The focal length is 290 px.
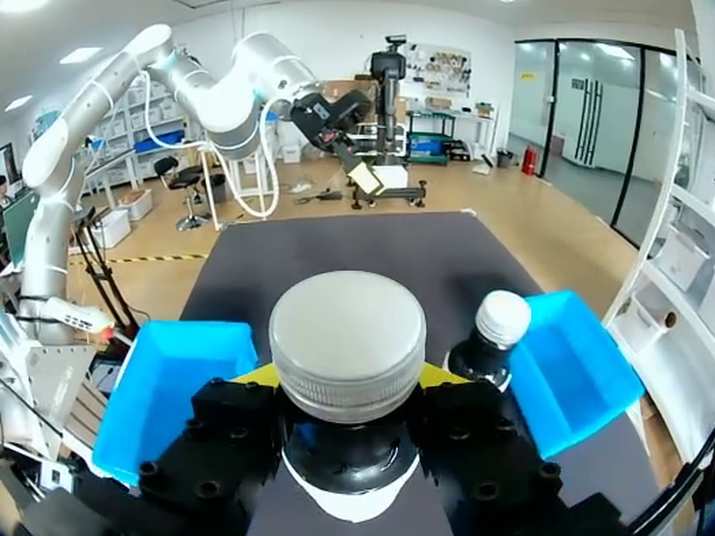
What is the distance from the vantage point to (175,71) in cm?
44.1

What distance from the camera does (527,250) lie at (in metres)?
2.017

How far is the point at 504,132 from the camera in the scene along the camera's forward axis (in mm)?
4099

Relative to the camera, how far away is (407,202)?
2.656 metres

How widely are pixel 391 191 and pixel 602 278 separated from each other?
6.605 feet

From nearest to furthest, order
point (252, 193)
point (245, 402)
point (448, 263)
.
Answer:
point (245, 402) < point (448, 263) < point (252, 193)

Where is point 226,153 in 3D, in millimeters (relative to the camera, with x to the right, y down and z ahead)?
(-252, -218, 481)

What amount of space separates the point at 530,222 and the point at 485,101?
105.78 inches

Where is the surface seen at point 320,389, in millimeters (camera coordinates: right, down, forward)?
(-9, 31, 68)

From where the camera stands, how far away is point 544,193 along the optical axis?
119.66 inches

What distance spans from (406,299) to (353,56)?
433.9 cm

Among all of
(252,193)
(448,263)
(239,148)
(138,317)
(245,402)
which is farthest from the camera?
(252,193)

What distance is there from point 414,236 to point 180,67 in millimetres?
696

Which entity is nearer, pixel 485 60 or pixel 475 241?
pixel 475 241

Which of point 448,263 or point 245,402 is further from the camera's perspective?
point 448,263

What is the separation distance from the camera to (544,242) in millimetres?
2114

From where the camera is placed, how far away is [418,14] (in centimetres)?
288.7

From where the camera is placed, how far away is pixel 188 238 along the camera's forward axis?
6.840 feet

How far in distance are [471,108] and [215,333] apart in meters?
4.841

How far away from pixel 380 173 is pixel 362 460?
254.5cm

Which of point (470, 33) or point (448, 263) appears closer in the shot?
point (448, 263)

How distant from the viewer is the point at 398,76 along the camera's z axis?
2.007 m

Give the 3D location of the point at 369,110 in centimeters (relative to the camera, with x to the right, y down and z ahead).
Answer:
(1.9, -24.7, 40.6)
